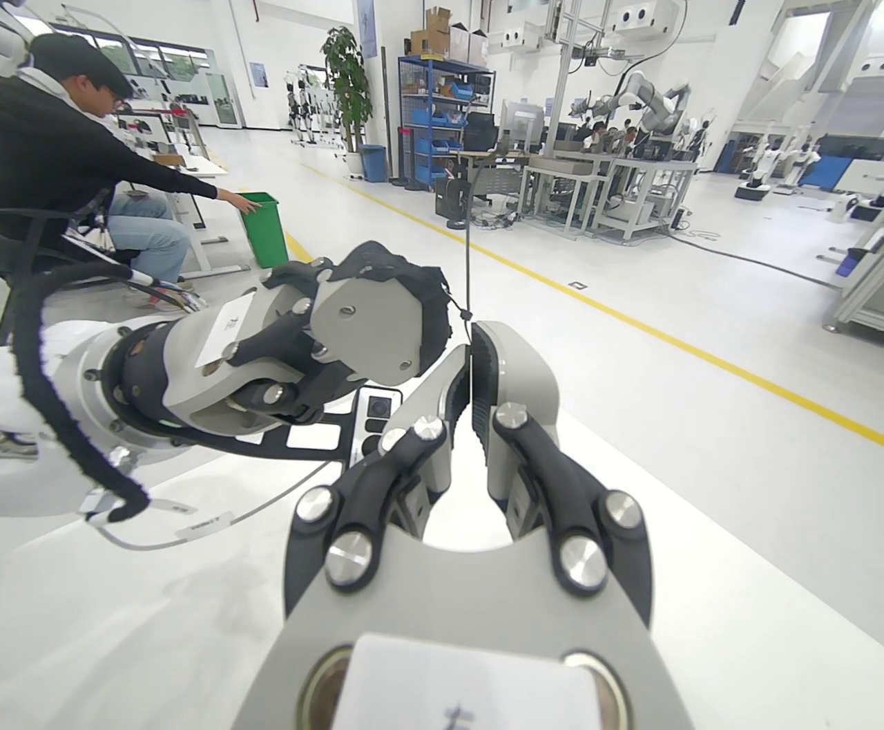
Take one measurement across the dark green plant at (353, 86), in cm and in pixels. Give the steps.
Physical size ≈ 51.1 cm
Edges: (334, 92), (368, 83)
Size in the image = √((368 - 334)² + (92 - 83)²) = 35 px
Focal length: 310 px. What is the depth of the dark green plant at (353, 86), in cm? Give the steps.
Depth = focal length · physical size / size in the image = 310 · 51.1 / 35 = 452.6 cm
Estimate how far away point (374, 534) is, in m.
0.060
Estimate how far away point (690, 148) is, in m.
3.700
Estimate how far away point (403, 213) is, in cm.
379.4
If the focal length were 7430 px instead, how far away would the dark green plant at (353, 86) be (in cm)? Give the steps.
Depth = focal length · physical size / size in the image = 7430 · 51.1 / 35 = 10847.8 cm
